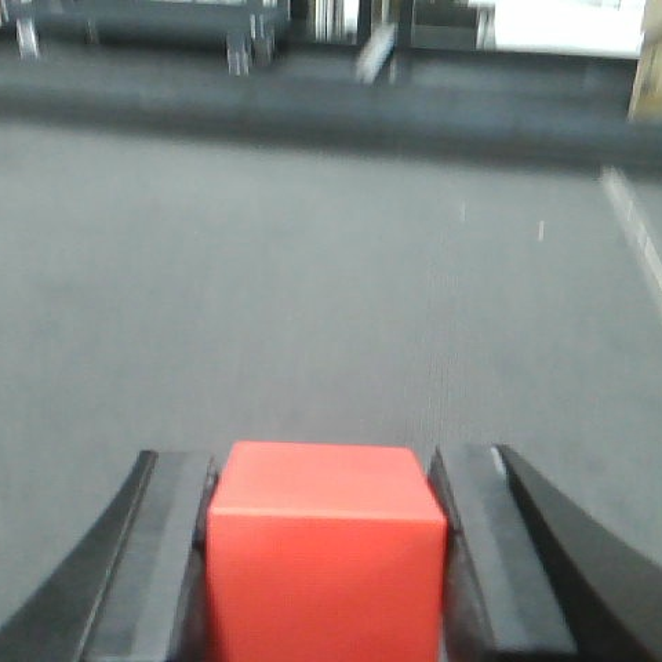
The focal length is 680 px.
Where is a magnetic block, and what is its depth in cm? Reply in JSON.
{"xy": [326, 534], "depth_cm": 9.1}
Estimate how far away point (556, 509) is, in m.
0.090
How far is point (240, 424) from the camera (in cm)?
47.6
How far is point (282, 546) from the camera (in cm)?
9.1
